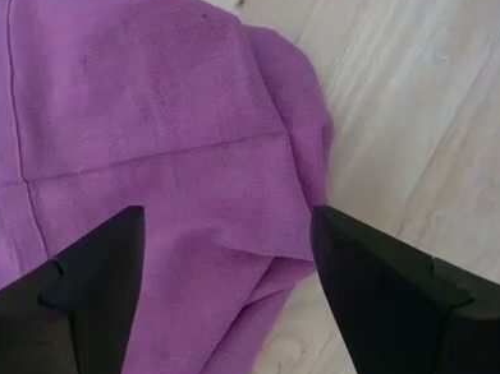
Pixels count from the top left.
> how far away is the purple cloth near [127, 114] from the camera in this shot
0.164 m.
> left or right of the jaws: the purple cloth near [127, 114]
Left.
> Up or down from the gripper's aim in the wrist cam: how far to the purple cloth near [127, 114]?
Up 0.015 m.
